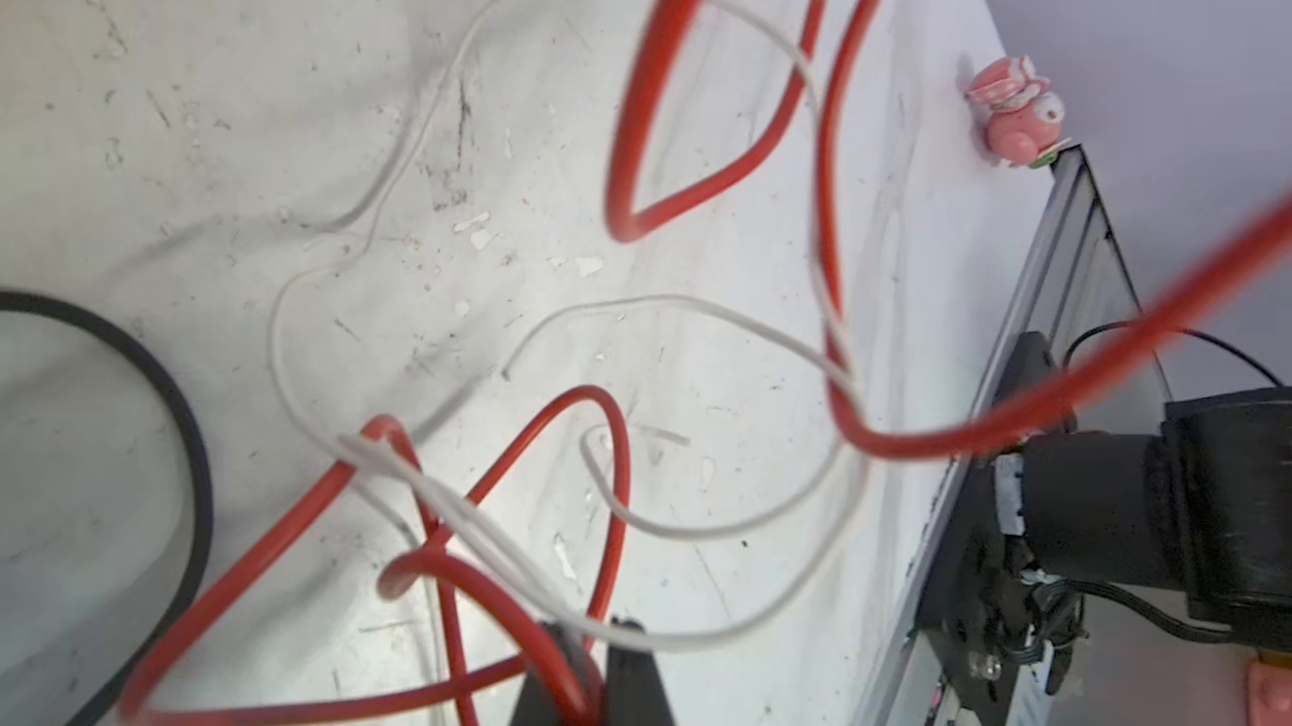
- how far away is the small pink toy from the camera in this shot
- approx. 0.382 m
- Next: overall length of the small pink toy.
- approx. 0.061 m
